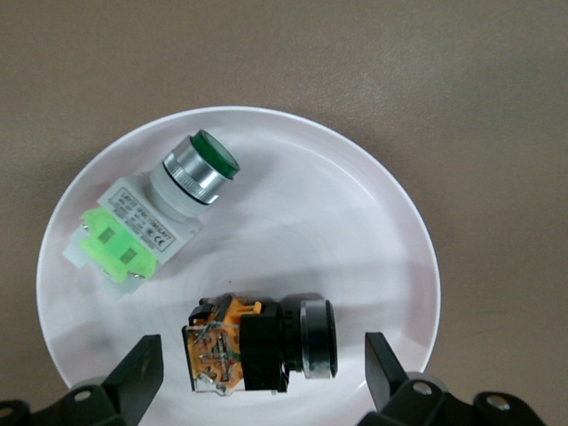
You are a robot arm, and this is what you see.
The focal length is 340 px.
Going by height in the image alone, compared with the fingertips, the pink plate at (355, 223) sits higher.
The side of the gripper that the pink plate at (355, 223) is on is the right.
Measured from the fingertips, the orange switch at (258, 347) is 14 mm away.
